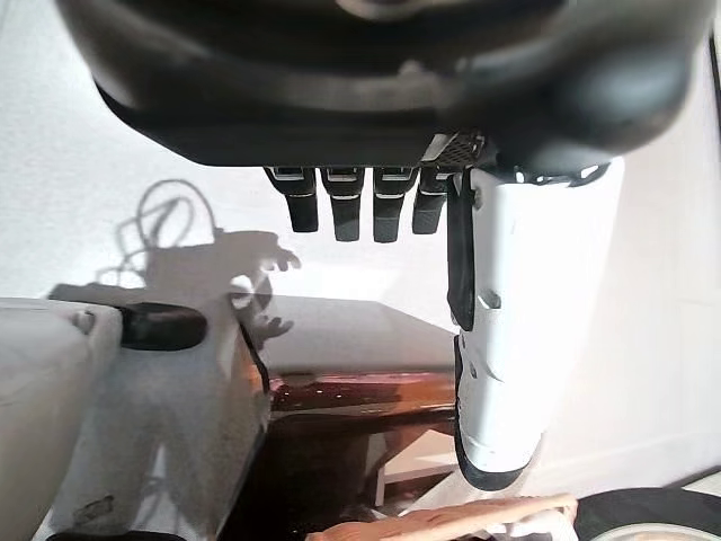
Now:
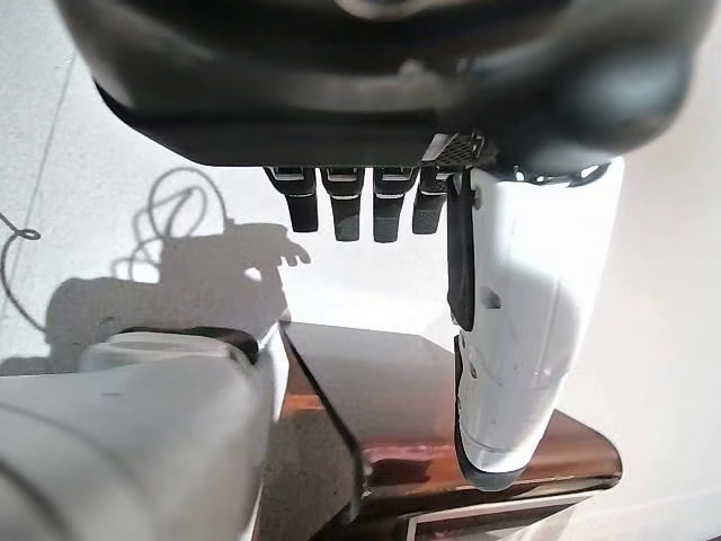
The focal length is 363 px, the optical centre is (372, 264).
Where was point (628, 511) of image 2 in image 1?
[590, 460]
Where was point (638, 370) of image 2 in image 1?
[594, 326]
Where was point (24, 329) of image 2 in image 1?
out of view
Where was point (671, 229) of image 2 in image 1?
[621, 190]
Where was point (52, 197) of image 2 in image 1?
out of view
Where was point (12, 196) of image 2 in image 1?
out of view
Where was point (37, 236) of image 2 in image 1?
out of view
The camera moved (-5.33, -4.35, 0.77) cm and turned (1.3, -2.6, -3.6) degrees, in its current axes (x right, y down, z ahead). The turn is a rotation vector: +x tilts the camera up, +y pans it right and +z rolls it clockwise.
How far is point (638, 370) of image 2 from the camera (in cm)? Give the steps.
Same point in image 1: (594, 326)
Lens distortion: small
Without the rotation = (594, 326) rotated by (-1.3, 2.6, 3.6) degrees = (614, 351)
Shift in x = 614 - 638 = -24 px
Pixels from centre = 614 - 372 = 242 px
Depth = (focal length * move right - pixels from centre * move ahead) / shift = (363 * (-5.33) - 242 * 0.77) / (-24) = (-1934.79 - 186.34) / (-24) = -2121.13 / (-24) = 88.4 cm
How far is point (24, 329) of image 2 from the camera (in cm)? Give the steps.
Same point in image 1: out of view, so can't triangulate
Depth by eye ~ 44.4 cm
